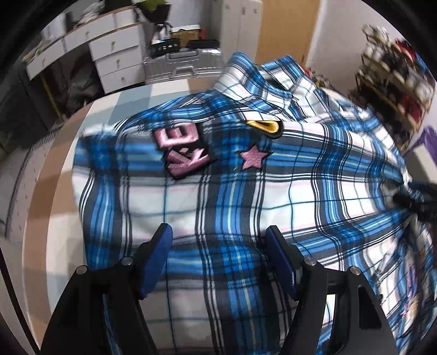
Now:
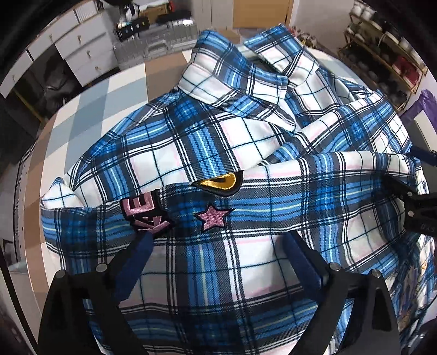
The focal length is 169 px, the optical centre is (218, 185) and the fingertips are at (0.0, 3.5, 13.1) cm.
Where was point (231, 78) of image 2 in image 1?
[252, 88]
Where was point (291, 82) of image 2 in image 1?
[294, 97]
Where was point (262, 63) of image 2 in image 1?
[273, 81]
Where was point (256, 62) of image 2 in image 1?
[269, 81]
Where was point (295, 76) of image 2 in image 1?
[297, 93]
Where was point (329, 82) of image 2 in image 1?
[323, 99]
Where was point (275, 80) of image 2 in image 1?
[282, 94]
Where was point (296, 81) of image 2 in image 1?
[298, 96]
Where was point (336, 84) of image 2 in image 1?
[329, 101]
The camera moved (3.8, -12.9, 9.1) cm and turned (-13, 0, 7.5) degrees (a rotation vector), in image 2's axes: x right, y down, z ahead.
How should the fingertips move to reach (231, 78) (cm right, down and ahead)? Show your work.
In image 1: (252, 88)
Lens distortion: too large to triangulate
Depth ≈ 13.4 cm
Right of the camera ≈ 1.3 cm
Down from the camera ≈ -9.9 cm
From the fingertips = (right, down, depth) - fingertips = (1.3, -9.9, 13.4) - (0.0, 3.5, 13.1) = (1.3, -13.4, 0.3) cm
Would the fingertips close on that exact spot? no
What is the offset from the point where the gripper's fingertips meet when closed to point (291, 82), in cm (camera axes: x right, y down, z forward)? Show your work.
In image 1: (294, 97)
Lens distortion: too large to triangulate
Depth ≈ 14.4 cm
Right of the camera ≈ 7.8 cm
Down from the camera ≈ -11.0 cm
From the fingertips = (right, down, depth) - fingertips = (7.8, -11.0, 14.4) - (0.0, 3.5, 13.1) = (7.8, -14.5, 1.3) cm
Would the fingertips close on that exact spot? no
